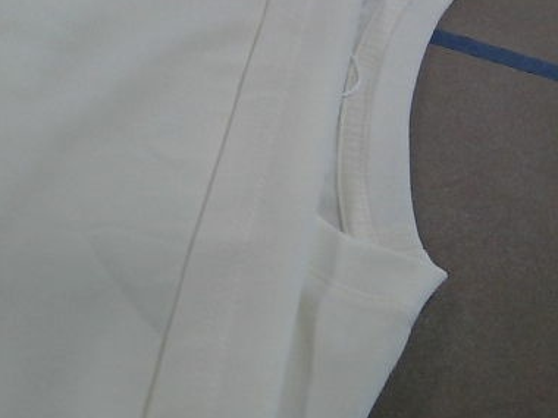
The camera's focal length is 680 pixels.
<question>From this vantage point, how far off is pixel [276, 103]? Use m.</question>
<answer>0.276 m</answer>
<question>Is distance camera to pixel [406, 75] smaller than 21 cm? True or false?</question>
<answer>False</answer>
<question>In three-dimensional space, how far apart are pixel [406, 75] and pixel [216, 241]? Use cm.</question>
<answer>11.8 cm</answer>
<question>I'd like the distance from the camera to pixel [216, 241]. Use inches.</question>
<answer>9.4 in</answer>
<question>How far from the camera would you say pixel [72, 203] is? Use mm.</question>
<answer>235 mm</answer>
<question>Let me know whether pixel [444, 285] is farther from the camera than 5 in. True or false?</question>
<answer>True</answer>
